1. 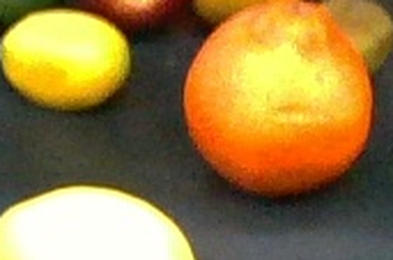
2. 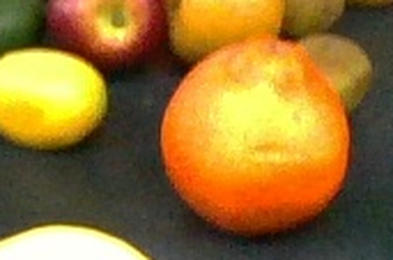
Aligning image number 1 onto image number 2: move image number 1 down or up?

down

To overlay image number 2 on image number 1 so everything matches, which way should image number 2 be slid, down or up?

up

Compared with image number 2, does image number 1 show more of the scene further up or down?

down

